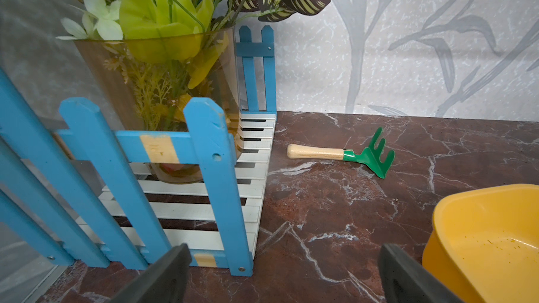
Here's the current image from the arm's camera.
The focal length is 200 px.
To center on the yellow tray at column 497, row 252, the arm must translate right.
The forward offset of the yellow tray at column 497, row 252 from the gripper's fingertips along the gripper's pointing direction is 7 cm.
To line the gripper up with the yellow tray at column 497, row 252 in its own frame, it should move 22 cm to the right and 10 cm down.
